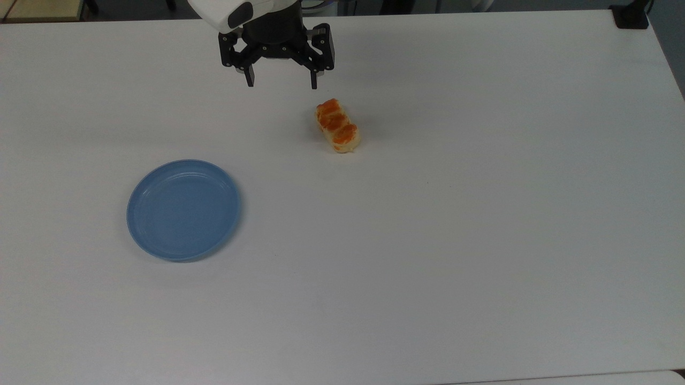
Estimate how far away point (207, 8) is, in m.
0.493
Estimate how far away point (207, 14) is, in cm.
49.4
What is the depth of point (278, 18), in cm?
54.4
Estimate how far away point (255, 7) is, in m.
0.506
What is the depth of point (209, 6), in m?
0.493
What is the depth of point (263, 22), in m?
0.545
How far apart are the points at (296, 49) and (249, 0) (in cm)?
13.1
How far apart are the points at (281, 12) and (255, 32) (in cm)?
4.4
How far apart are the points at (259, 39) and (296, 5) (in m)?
0.060
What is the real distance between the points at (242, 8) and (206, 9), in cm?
3.7
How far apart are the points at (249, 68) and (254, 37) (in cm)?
10.1
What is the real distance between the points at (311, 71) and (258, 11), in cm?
15.2
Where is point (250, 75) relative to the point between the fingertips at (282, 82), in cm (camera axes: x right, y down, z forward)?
-4.2, -0.5, -2.0
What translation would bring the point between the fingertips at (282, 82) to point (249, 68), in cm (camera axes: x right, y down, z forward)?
-4.2, -1.4, -2.7
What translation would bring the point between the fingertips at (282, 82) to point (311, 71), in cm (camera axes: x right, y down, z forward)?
4.5, -0.5, -4.2
